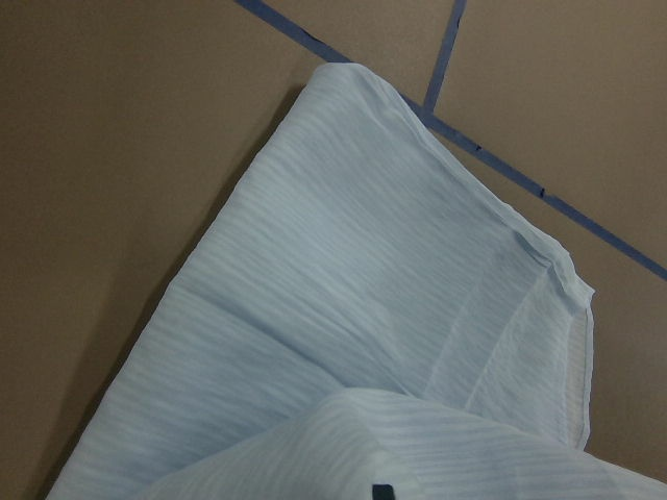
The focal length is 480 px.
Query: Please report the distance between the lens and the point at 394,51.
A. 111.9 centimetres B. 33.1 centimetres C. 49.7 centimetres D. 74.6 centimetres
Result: B
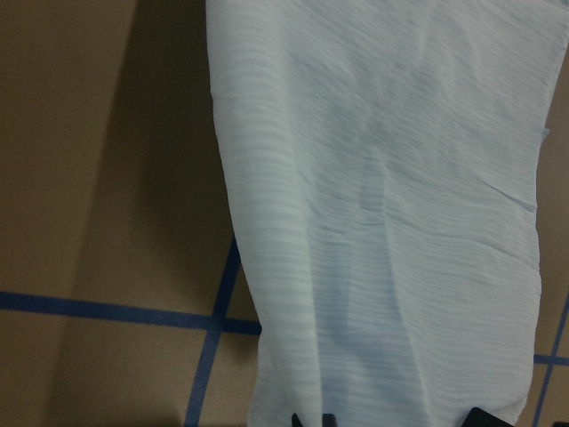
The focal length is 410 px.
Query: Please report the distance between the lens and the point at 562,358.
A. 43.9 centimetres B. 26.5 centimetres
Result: A
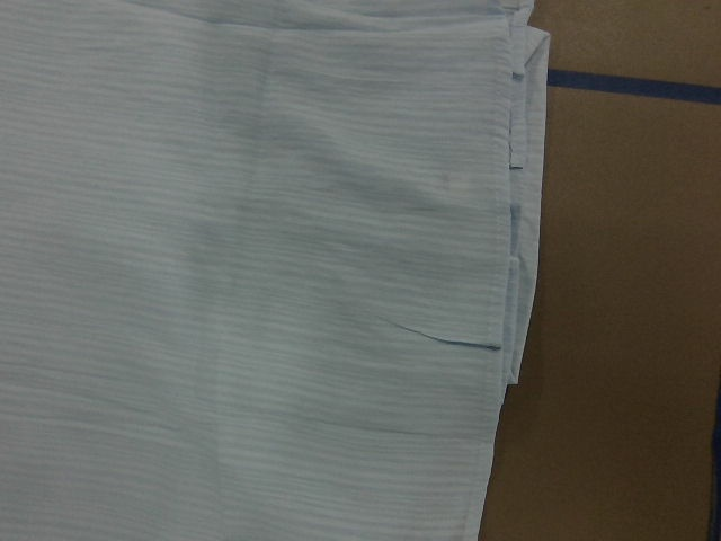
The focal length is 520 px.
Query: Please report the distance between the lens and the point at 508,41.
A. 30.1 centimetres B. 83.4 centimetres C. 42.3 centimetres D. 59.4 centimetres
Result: A
